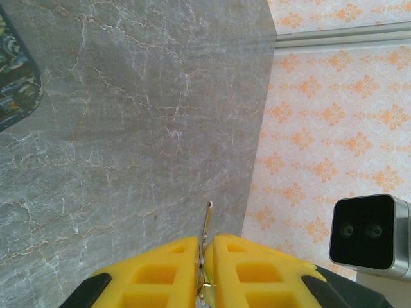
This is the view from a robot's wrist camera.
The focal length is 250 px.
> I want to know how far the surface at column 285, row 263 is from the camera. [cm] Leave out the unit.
6.9
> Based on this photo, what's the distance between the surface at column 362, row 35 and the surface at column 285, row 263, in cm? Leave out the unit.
71.5
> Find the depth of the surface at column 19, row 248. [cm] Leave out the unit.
16.8
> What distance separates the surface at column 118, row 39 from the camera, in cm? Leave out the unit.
21.6
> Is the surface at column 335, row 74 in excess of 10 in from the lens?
Yes.
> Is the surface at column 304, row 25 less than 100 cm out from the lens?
Yes.
